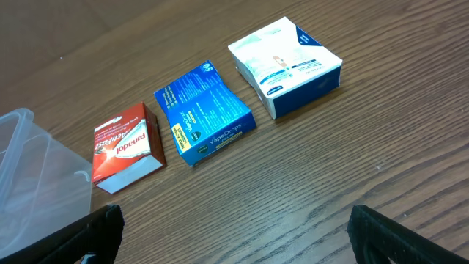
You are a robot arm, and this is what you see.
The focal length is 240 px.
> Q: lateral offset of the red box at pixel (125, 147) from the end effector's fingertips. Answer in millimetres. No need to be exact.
The lateral shift required before the jaws line up with the red box at pixel (125, 147) is 116 mm to the left.
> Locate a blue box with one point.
(206, 112)
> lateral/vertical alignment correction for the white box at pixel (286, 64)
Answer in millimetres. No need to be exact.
The gripper is lined up with the white box at pixel (286, 64) once it moves 52 mm to the right and 33 mm up.
